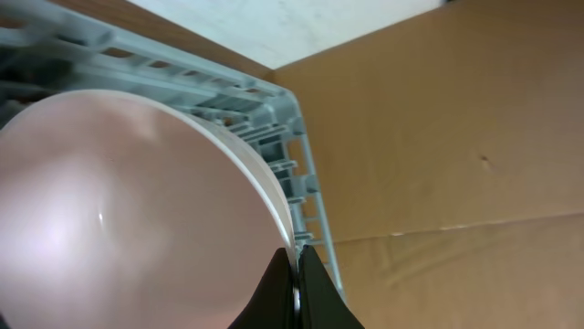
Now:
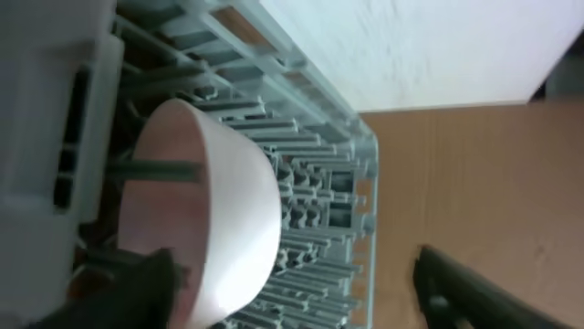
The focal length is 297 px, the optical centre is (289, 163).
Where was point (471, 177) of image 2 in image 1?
[405, 104]
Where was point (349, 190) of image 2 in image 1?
[281, 157]
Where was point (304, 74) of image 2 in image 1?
[120, 48]
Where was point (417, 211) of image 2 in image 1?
[363, 154]
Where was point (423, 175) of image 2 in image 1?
[360, 114]
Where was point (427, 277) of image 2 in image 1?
on the gripper
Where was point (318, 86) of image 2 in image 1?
[157, 58]
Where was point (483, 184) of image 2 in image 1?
[418, 107]
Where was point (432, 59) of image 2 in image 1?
out of view
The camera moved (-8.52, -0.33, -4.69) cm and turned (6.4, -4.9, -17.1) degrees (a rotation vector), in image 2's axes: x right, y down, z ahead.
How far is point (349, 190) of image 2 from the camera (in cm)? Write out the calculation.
Same point in image 1: (281, 157)
Lens distortion: small
Without the rotation = (281, 157) rotated by (-6.4, 4.9, 17.1) degrees = (303, 191)
Disparity in x = 303 - 349 = -46 px
Pixels from centre = 303 - 289 = 14 px
Depth = (focal length * move right - pixels from centre * move ahead) / disparity = (297 * (-8.52) - 14 * (-4.69)) / (-46) = (-2530.44 - (-65.66)) / (-46) = -2464.78 / (-46) = 53.6 cm
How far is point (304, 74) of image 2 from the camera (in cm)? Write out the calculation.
Same point in image 1: (120, 48)
Lens distortion: small
Without the rotation = (120, 48) rotated by (-6.4, 4.9, 17.1) degrees = (191, 51)
Disparity in x = 191 - 304 = -113 px
Pixels from centre = 191 - 289 = -98 px
Depth = (focal length * move right - pixels from centre * move ahead) / disparity = (297 * (-8.52) - (-98) * (-4.69)) / (-113) = (-2530.44 - 459.62) / (-113) = -2990.06 / (-113) = 26.5 cm
